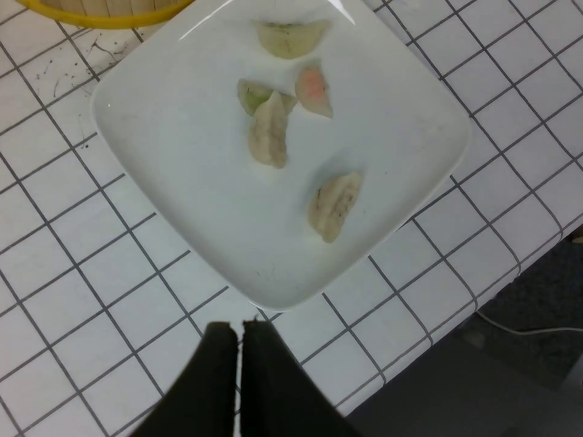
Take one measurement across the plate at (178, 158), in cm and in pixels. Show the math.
Real size ~ 23.6 cm
Edges: (170, 224), (389, 28)
Apparent size = sqrt((389 - 170)**2 + (224 - 28)**2) = 294 px
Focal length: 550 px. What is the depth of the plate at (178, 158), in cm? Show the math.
Depth = focal length * real size / apparent size = 550 * 23.6 / 294 = 44.1 cm
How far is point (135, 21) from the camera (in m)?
0.43
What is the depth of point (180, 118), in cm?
42.9
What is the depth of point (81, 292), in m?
0.41
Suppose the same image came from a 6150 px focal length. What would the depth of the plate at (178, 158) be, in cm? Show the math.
Depth = focal length * real size / apparent size = 6150 * 23.6 / 294 = 493.7 cm
